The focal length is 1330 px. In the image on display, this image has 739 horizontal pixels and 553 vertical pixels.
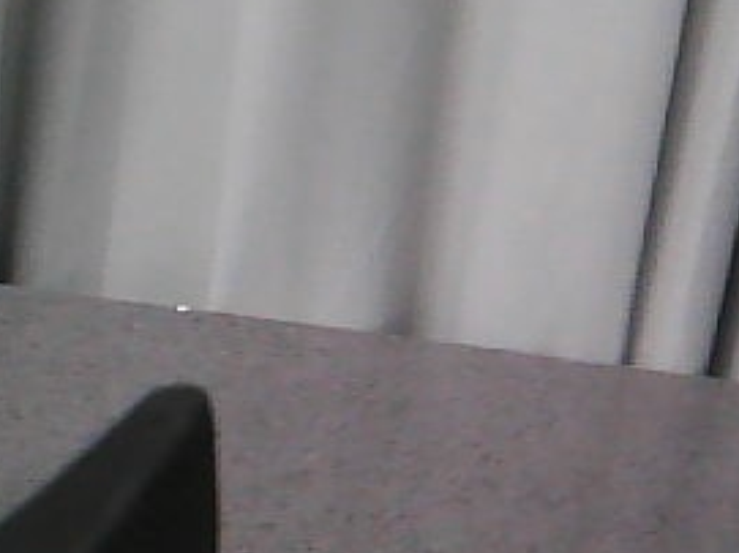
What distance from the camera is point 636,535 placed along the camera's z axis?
63.0cm

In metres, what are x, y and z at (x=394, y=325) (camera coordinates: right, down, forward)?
(0.014, 0.028, 0.776)

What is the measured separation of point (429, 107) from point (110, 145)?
175 mm

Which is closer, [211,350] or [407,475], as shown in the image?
[407,475]

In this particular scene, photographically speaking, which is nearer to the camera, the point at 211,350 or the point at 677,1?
the point at 677,1

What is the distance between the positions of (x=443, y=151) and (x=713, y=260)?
16.4 cm

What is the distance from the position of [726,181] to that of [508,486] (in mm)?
206

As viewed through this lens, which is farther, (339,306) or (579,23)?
(339,306)

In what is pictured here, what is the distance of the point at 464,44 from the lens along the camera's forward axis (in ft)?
2.317

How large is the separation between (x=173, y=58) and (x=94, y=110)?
0.054m

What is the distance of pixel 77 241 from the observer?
775 millimetres

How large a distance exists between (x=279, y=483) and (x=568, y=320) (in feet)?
0.677

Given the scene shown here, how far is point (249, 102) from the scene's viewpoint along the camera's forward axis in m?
0.701

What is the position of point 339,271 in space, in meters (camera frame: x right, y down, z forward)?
(-0.016, -0.003, 0.754)

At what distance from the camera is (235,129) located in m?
0.711

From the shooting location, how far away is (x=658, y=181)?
721 mm

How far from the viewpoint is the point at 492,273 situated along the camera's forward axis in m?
0.760

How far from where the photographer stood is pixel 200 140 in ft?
2.409

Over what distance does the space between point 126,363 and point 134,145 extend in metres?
0.123

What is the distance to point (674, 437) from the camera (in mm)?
707

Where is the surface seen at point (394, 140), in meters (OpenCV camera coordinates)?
(0.012, -0.073, 0.720)
